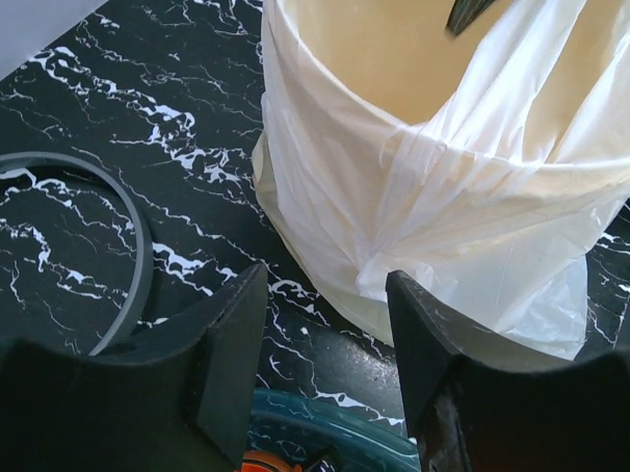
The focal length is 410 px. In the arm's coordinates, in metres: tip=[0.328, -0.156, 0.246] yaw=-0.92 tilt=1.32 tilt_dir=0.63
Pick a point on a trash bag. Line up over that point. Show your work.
Trash bag: at (470, 162)
Going straight down, the gripper lands at: (316, 363)
Error right in the image ≈ 0.055 m
Error up in the image ≈ 0.046 m
Image right, in the arm's axes = (cos(yaw), sin(yaw)) = (cos(-0.92), sin(-0.92)) = (0.606, -0.796)
Image up, in the arm's axes = (-sin(yaw), cos(yaw)) = (0.796, 0.606)
Move = error right * image right + error up * image up = 0.055 * (0.606, -0.796) + 0.046 * (0.796, 0.606) = (0.070, -0.016) m
New position = tip + move = (0.328, -0.156) + (0.070, -0.016) = (0.398, -0.172) m
Distance to move = sqrt(0.070^2 + (-0.016)^2) = 0.072 m
Already lined up (within 0.02 m)? 0.072 >= 0.02, so no
